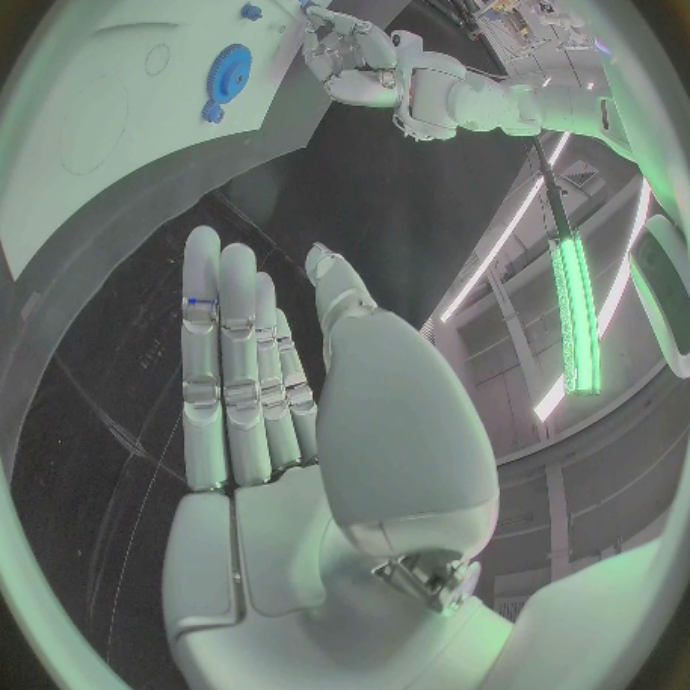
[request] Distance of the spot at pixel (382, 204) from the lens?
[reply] The spot at pixel (382, 204) sits about 99.3 cm away.
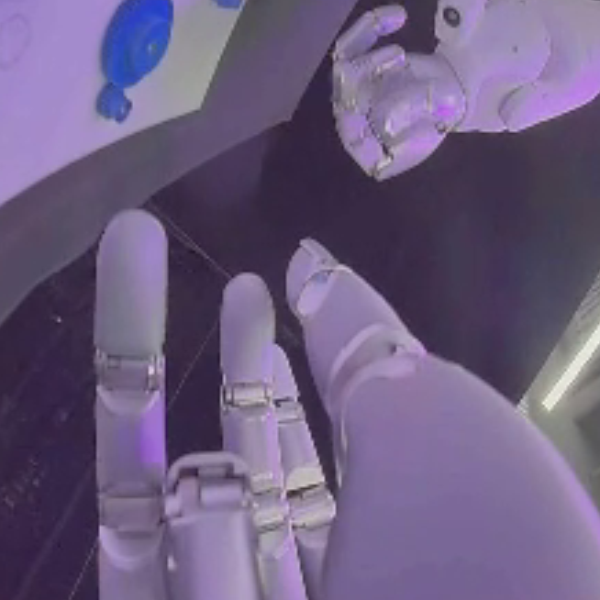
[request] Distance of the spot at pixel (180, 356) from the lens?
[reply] The spot at pixel (180, 356) sits about 89.6 cm away.
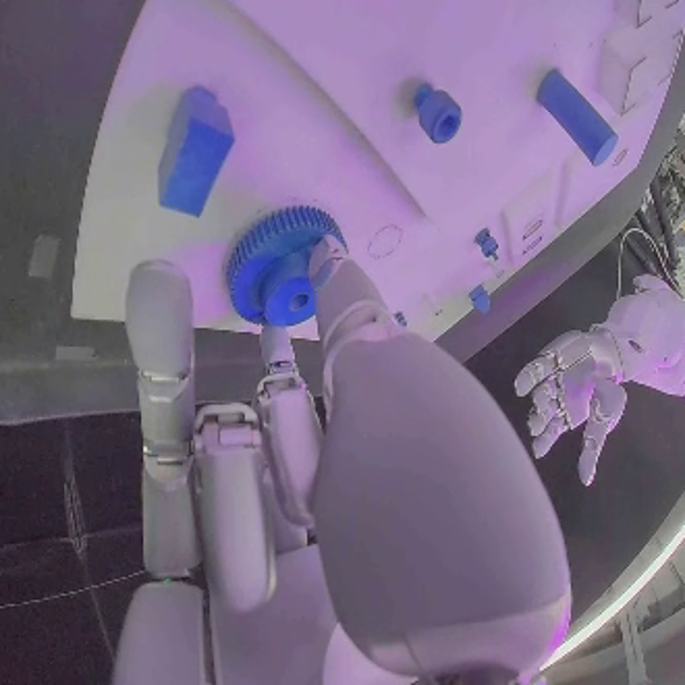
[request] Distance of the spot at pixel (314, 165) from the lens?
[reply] The spot at pixel (314, 165) sits about 10.8 cm away.
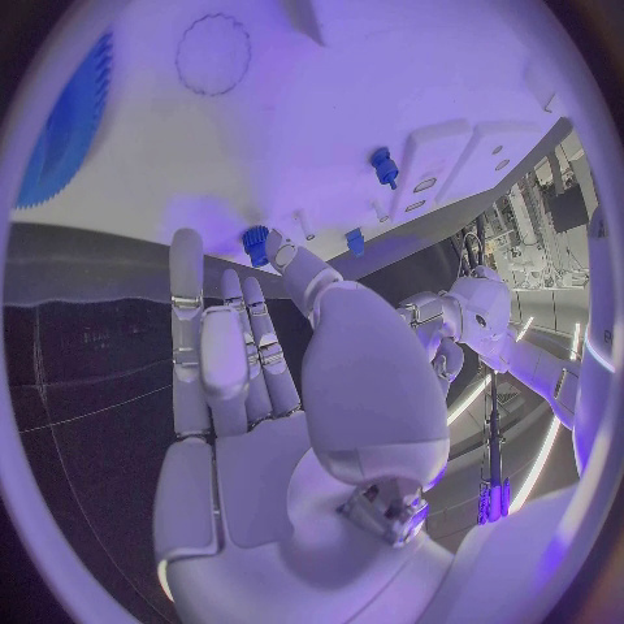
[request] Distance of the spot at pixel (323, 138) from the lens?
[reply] The spot at pixel (323, 138) sits about 7.4 cm away.
